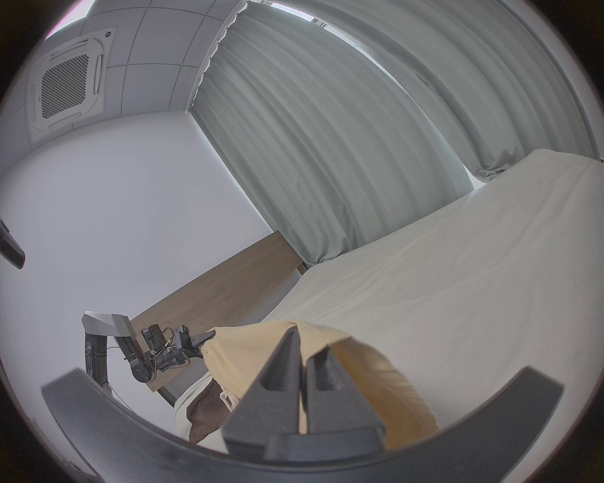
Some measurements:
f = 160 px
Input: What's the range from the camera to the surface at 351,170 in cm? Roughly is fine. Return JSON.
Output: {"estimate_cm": 100}
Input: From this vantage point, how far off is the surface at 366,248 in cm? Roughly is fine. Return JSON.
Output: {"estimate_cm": 105}
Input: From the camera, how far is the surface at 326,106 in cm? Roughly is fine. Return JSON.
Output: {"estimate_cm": 87}
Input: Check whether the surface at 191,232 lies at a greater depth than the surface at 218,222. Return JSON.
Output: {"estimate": false}
